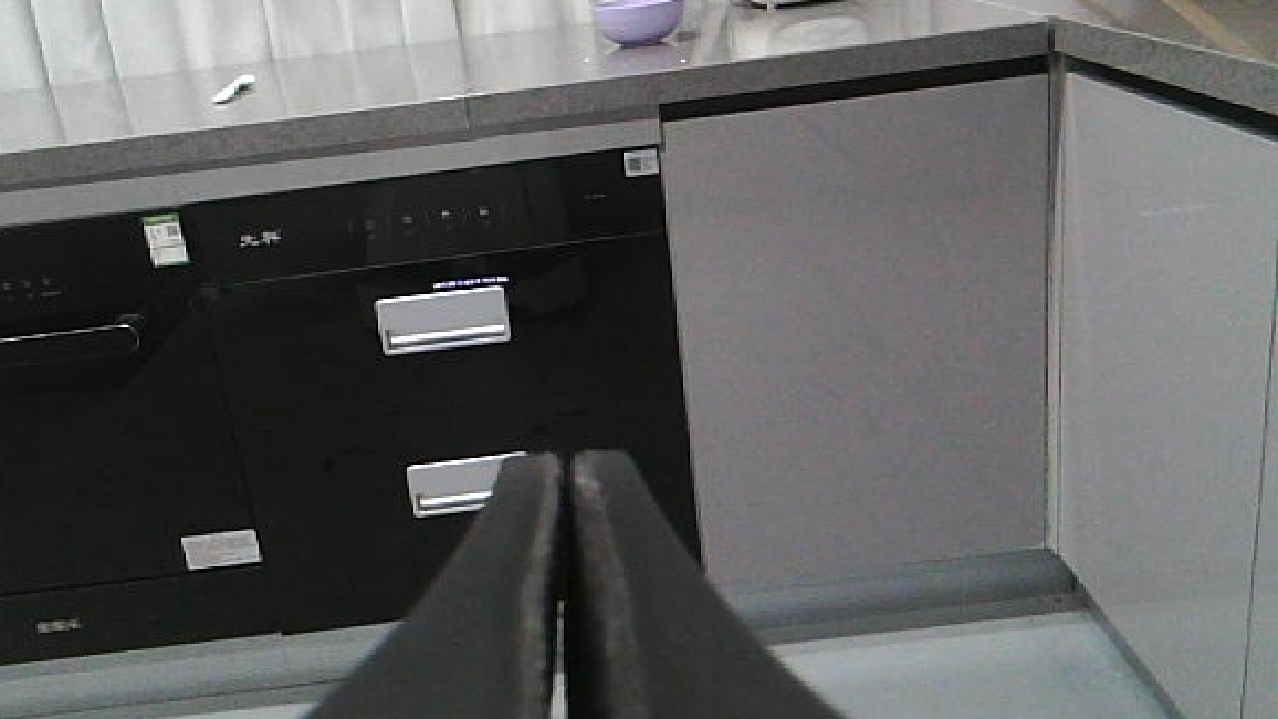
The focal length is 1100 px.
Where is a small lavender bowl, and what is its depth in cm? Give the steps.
Pixel: (631, 18)
Endpoints: (595, 19), (679, 19)
Size in pixels = 679 - 595 = 84 px
True size: about 11.3 cm
Depth = focal length * true size / size in pixels = 1100 * 11.3 / 84 = 148.0 cm
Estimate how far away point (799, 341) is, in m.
1.42
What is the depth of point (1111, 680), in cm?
141.7
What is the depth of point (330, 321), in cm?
139.9
